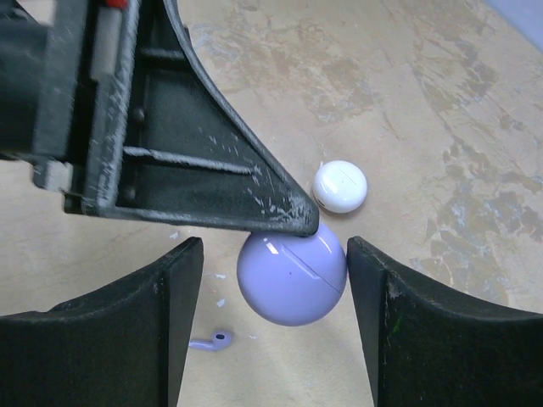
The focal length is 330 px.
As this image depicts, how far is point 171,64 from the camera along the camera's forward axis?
12.7cm

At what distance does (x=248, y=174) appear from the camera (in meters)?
0.13

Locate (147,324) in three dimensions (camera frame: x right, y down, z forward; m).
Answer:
(-0.034, 0.030, 0.086)

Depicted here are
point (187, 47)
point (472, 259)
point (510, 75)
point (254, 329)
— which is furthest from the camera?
point (510, 75)

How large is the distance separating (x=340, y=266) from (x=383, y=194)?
7.60 inches

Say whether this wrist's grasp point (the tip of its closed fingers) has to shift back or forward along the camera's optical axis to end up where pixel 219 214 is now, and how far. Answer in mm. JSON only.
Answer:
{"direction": "back", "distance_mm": 19}

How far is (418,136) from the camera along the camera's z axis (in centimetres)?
34.5

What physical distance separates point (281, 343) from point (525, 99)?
0.38 metres

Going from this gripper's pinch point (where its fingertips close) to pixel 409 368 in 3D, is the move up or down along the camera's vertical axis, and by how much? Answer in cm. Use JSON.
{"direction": "down", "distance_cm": 2.3}

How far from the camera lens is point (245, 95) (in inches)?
13.72

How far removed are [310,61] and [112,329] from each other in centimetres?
36.4

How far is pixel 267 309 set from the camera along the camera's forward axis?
14.2 centimetres

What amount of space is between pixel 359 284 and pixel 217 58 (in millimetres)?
321

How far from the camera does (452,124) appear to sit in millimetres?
354

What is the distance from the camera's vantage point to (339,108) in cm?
35.1

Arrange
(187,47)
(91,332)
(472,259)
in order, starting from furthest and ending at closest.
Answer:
(472,259), (187,47), (91,332)

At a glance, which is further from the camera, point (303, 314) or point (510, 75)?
point (510, 75)

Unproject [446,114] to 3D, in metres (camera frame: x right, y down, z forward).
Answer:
(0.184, -0.102, 0.358)

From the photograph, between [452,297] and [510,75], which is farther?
[510,75]

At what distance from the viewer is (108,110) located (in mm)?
112

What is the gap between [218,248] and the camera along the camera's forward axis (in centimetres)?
29.0

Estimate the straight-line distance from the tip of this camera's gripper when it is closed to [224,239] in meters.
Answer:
0.15

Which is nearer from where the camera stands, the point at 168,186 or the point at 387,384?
the point at 387,384

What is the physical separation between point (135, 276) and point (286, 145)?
25.3 centimetres

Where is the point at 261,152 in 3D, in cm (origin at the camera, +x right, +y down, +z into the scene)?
(-0.6, -2.2, 13.4)

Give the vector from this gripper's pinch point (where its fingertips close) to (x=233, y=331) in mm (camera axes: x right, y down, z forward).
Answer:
(-34, 84, 117)

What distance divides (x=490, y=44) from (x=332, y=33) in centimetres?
19.6
